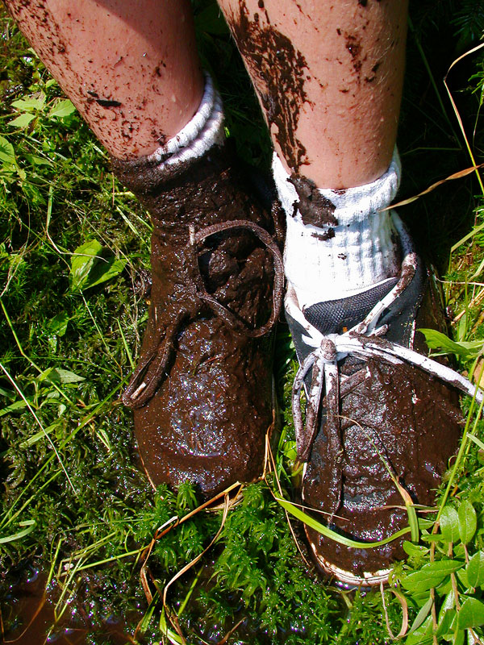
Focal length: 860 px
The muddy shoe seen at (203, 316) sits 0.582 m from the camera.
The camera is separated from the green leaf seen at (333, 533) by 0.548 m.
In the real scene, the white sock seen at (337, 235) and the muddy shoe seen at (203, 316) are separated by 0.115 m, point to point.
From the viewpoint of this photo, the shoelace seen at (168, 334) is 0.585 m away.
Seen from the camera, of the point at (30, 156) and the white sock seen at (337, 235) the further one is the point at (30, 156).
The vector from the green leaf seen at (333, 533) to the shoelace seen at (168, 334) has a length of 0.170 m.
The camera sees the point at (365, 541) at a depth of 0.552 m.
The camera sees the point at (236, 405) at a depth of 0.592 m.
